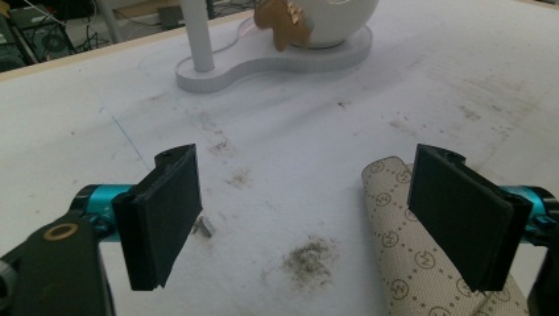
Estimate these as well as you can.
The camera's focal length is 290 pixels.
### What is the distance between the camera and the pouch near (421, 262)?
12.9 cm

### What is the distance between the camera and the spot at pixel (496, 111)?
26.7 cm

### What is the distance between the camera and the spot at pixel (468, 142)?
23.3 cm

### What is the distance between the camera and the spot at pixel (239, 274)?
15.2 cm

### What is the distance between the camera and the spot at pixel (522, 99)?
28.3 cm

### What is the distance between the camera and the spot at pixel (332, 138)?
23.4 cm

